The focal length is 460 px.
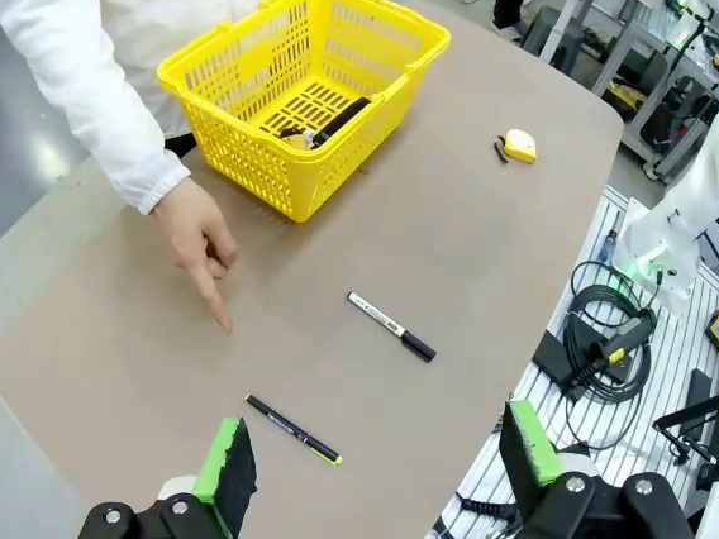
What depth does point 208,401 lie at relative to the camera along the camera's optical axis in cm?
51.3

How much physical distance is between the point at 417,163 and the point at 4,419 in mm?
1568

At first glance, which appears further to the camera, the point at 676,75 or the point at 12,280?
the point at 676,75

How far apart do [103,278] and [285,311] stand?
26.2 centimetres

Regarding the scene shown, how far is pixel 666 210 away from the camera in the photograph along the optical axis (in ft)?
2.537

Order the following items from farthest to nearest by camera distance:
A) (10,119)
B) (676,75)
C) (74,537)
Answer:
(10,119), (676,75), (74,537)

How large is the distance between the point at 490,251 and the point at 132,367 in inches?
20.78

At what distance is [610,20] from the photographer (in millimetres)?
2672

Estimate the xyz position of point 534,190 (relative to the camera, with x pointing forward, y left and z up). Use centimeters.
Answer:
(74.1, -30.1, 13.9)

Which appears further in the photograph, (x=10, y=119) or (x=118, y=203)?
(x=10, y=119)

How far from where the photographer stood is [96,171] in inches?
66.99

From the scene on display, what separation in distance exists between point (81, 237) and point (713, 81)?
273.5 centimetres

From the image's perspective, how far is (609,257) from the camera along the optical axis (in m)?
0.882

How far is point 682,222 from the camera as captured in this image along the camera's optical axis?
0.740 m

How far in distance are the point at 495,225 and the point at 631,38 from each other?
5.743ft

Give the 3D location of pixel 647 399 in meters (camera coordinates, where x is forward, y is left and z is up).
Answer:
(0.747, -0.566, -0.244)

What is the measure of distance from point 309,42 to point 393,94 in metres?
0.288

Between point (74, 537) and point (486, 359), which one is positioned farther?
point (74, 537)

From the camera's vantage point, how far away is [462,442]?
0.532 m

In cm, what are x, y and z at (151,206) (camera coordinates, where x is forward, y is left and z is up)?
(48.7, 23.9, 7.5)

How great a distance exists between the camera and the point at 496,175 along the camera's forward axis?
0.743m

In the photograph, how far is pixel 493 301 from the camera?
63.0 cm

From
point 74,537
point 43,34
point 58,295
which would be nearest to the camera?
point 43,34
